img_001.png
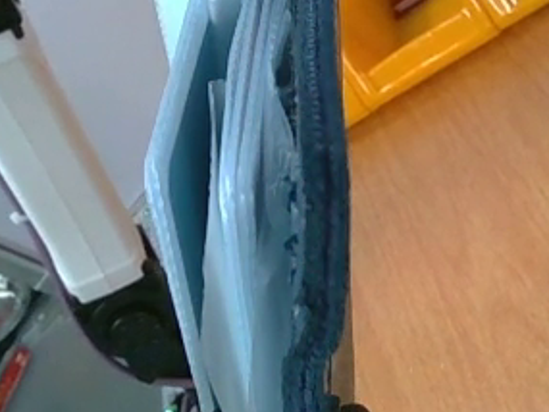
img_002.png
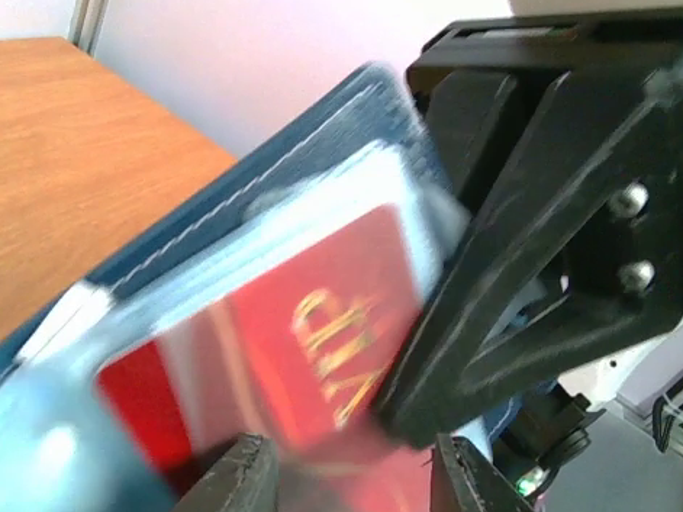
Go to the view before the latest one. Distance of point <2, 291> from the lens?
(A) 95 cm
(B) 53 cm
(A) 95 cm
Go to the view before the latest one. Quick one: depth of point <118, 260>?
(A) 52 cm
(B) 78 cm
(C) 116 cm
(A) 52 cm
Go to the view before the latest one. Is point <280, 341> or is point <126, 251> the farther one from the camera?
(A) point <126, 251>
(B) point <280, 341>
(A) point <126, 251>
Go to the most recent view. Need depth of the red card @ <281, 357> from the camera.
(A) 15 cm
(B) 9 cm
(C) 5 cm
(B) 9 cm
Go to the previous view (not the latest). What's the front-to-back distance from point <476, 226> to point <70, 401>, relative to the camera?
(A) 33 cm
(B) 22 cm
(A) 33 cm
